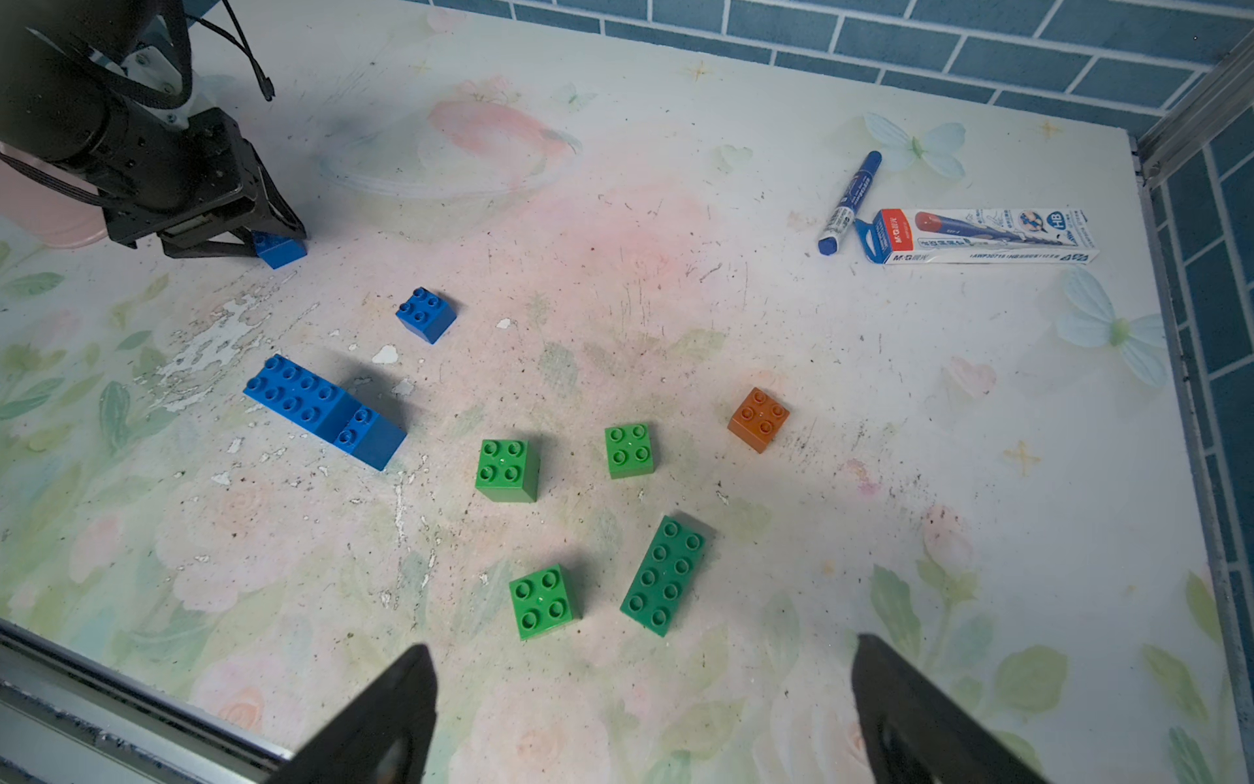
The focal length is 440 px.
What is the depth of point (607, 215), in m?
0.426
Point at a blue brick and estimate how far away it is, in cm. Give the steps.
Location: (424, 311)
Edges: (408, 299), (445, 330)
Span in pixels = √((445 - 408)² + (330 - 299)²) = 48 px
True span ≈ 3.8 cm
Distance = focal length × true span / span in pixels = 440 × 3.8 / 48 = 34.8 cm
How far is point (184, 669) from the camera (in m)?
0.284
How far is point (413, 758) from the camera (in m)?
0.085
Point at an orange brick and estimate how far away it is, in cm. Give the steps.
Location: (759, 417)
Edges: (743, 439), (773, 400)
Span in pixels = √((773 - 743)² + (439 - 400)²) = 49 px
True span ≈ 3.5 cm
Distance = focal length × true span / span in pixels = 440 × 3.5 / 49 = 31.4 cm
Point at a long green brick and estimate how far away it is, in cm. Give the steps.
Location: (659, 586)
Edges: (640, 565), (687, 587)
Span in pixels = √((687 - 640)² + (587 - 565)²) = 52 px
True span ≈ 3.2 cm
Distance = focal length × true span / span in pixels = 440 × 3.2 / 52 = 27.1 cm
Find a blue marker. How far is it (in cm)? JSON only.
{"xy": [864, 175], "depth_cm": 41.0}
